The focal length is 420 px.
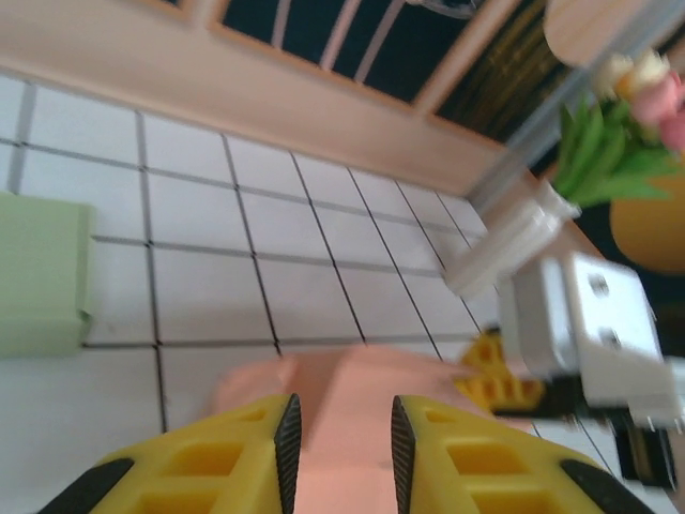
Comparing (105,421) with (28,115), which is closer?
(105,421)

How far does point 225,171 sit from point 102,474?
1.513ft

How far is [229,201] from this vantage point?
0.46m

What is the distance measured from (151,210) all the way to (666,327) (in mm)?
391

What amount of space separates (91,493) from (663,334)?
0.21 meters

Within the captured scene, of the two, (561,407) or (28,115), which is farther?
(28,115)

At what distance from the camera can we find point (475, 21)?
57.2 centimetres

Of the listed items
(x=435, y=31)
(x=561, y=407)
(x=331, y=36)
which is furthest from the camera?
(x=435, y=31)

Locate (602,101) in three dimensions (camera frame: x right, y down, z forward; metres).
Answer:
(0.273, -0.165, 0.438)

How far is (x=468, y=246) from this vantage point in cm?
69.5

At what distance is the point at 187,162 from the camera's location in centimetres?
46.6

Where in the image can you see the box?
(321, 375)

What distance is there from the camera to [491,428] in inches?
2.87

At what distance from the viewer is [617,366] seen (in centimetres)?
13.7

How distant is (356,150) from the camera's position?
67.7 cm

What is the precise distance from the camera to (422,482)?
6.2cm

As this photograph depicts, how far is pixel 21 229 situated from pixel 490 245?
0.47m

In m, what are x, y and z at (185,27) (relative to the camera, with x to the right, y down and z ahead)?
(-0.170, -0.255, 0.462)
